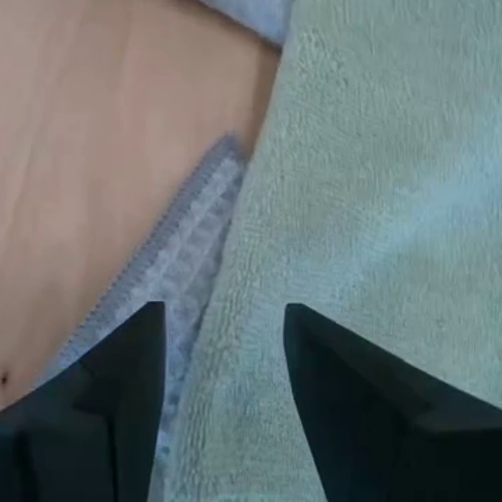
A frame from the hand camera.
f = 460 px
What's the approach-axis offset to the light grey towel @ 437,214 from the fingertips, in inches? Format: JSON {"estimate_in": 2.2}
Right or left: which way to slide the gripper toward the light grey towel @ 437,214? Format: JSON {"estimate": "right"}
